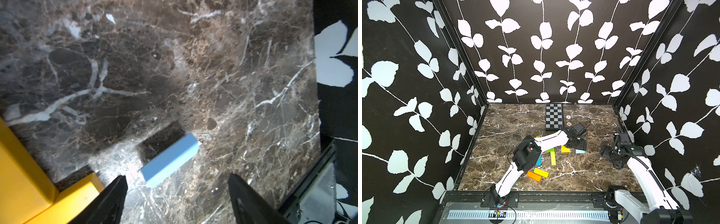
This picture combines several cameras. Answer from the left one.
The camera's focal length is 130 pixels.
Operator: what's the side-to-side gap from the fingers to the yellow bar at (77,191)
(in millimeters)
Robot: 78 mm to the left
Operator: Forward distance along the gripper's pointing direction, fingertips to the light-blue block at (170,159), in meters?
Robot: 0.02 m
